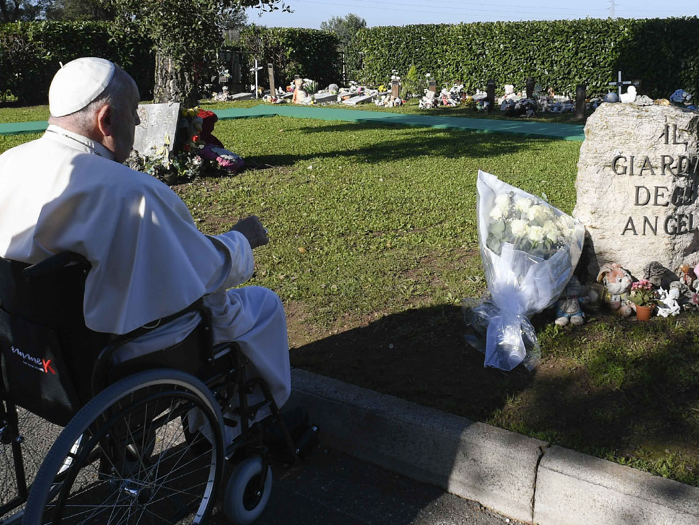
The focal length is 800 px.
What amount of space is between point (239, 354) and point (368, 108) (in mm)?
16470

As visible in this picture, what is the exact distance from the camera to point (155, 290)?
2161 millimetres

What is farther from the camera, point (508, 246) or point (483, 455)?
point (508, 246)

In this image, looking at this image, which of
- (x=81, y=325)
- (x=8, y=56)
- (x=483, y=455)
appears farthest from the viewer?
(x=8, y=56)

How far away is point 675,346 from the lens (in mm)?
3704

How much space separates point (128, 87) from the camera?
2268 mm

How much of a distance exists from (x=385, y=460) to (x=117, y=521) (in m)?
0.96

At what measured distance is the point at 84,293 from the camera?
2.11 metres

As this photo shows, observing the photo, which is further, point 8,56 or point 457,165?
point 8,56

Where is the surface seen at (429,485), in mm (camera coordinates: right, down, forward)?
(290, 803, 2861)

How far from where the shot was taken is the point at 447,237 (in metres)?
5.84

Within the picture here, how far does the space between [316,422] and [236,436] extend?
21.2 inches

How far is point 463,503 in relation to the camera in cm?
276

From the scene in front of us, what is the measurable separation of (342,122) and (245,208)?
28.1ft

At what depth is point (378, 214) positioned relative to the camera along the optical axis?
21.9ft

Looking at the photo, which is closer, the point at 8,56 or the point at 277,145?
the point at 277,145

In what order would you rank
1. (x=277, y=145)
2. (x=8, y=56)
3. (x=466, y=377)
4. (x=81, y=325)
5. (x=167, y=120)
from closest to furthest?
(x=81, y=325) < (x=466, y=377) < (x=167, y=120) < (x=277, y=145) < (x=8, y=56)

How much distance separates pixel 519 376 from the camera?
11.3 feet

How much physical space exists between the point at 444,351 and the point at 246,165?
20.5 feet

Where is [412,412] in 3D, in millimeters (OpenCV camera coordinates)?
(240, 565, 3000)

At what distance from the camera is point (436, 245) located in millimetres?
5616

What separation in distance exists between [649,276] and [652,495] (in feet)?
6.99

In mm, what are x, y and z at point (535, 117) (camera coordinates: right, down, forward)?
(3766, -2917, 15948)
